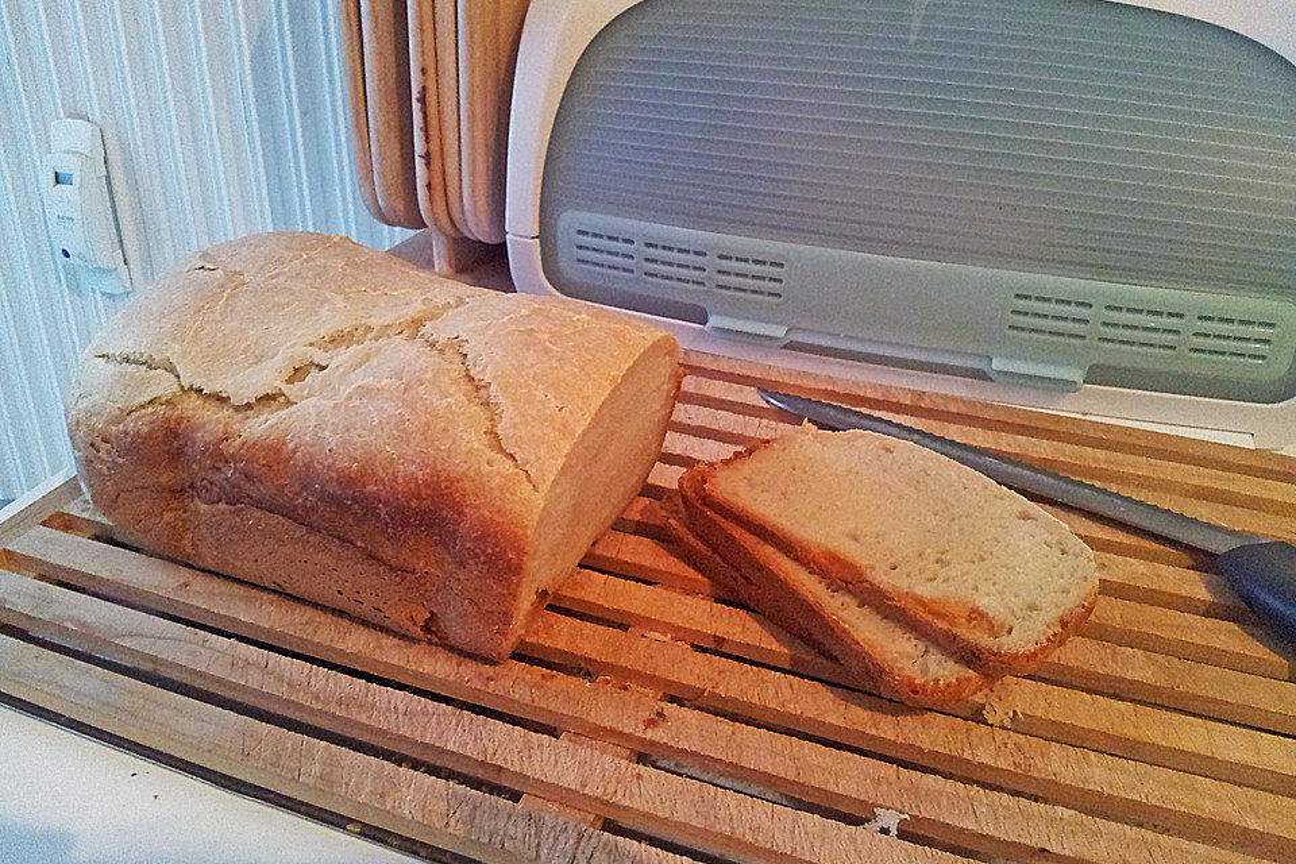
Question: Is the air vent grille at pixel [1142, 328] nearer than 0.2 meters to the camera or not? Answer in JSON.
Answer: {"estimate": false}

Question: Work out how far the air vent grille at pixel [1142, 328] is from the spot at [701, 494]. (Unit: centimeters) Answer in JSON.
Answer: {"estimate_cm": 19.7}

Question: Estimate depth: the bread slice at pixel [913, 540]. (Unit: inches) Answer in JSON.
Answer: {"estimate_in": 14.3}

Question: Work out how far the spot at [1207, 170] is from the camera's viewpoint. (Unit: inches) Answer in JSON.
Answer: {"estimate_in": 16.2}

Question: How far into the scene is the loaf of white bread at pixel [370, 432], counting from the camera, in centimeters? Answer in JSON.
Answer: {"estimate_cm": 33.5}

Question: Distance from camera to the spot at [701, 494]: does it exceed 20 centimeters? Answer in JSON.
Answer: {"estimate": true}

